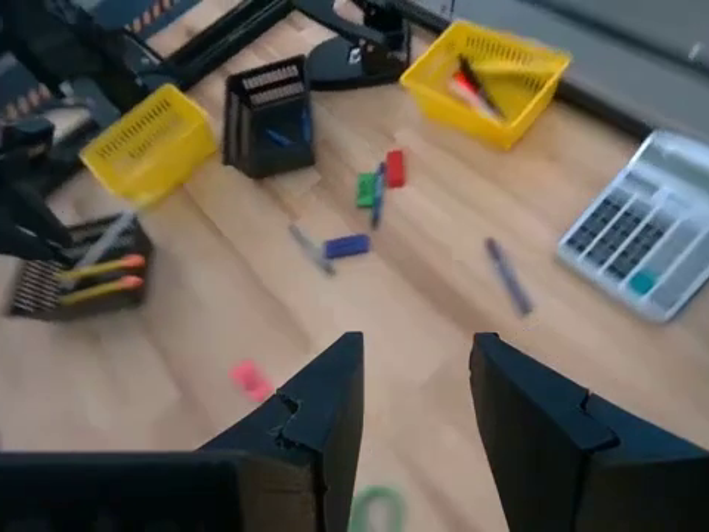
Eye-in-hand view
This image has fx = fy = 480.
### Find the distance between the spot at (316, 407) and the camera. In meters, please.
About 0.070 m

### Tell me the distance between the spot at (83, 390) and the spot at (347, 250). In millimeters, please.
About 331 mm

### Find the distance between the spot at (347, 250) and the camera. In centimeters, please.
About 52.2 cm

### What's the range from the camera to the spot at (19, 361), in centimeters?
About 58.5 cm

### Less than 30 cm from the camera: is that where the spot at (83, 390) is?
Nope

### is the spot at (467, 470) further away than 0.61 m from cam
Nope

